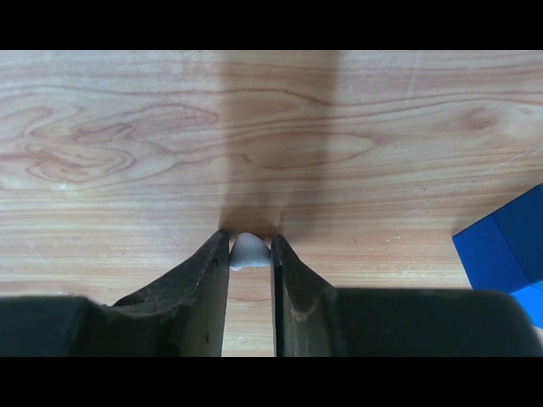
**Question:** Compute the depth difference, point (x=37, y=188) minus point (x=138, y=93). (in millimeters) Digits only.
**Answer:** 34

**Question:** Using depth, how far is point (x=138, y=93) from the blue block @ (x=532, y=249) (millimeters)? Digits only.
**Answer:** 141

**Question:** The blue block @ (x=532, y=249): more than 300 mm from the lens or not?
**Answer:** no

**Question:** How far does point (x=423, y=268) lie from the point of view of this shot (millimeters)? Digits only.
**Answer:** 163

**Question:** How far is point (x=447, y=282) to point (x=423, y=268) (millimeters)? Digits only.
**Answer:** 22

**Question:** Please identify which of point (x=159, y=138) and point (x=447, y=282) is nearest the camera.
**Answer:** point (x=159, y=138)

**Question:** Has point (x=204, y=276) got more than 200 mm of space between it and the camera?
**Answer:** no

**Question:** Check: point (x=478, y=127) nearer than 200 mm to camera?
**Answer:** yes

